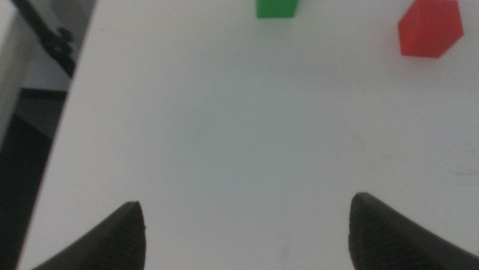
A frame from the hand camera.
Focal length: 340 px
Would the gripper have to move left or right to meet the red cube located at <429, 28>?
right
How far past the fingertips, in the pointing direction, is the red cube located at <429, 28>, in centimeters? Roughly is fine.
30 cm
